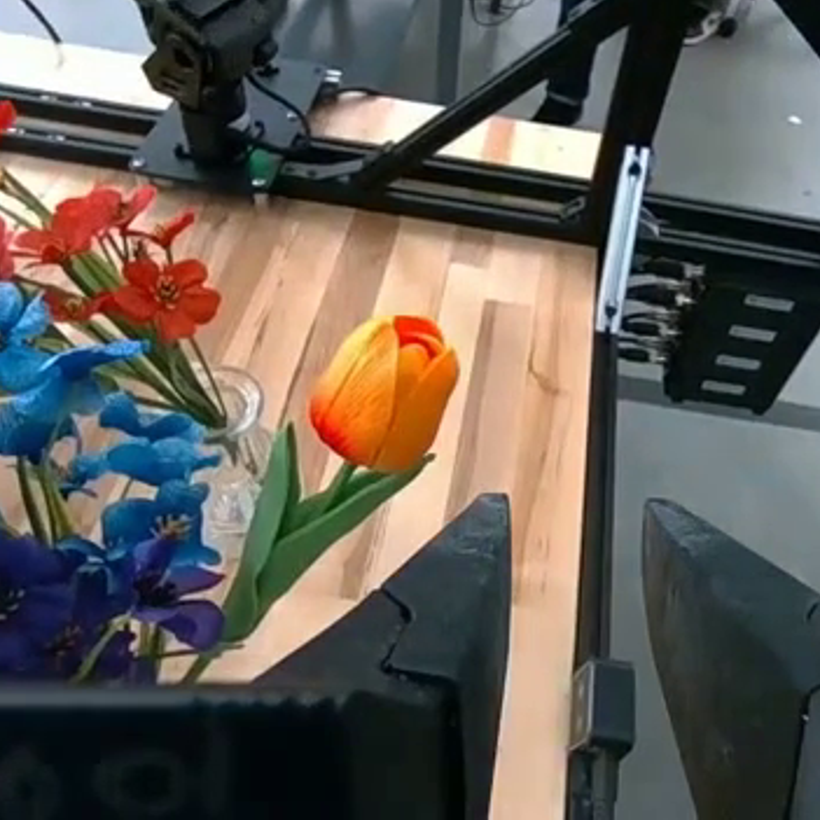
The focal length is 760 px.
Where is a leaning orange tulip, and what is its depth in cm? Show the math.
Position in the image: (386, 388)
Opposite edges: (354, 463), (411, 317)
Apparent size = √((411 − 354)² + (463 − 317)²) = 157 px
Actual size ≈ 4.1 cm
Distance = focal length × actual size ÷ apparent size = 760 × 4.1 ÷ 157 = 19.8 cm
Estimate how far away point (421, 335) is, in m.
0.20
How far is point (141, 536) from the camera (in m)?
0.22
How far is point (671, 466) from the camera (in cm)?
171.4
